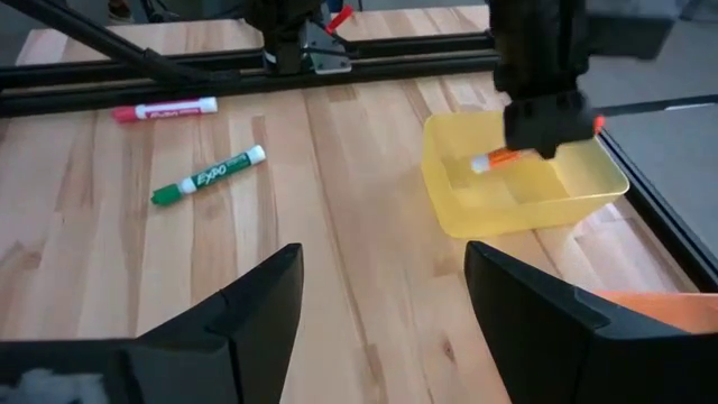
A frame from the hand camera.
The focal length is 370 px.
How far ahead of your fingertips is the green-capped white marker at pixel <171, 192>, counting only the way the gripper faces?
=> approx. 25.6cm
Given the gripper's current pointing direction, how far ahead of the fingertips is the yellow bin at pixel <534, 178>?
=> approx. 32.4cm
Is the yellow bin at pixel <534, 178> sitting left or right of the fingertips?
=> right
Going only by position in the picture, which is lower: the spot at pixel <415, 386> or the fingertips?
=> the spot at pixel <415, 386>
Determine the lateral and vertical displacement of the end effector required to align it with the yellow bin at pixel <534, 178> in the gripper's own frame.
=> 20.3cm to the right / 7.6cm down
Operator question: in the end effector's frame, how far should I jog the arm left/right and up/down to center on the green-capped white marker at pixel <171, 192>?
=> 20.3cm to the left / 6.9cm down
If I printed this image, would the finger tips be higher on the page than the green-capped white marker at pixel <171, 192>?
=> no
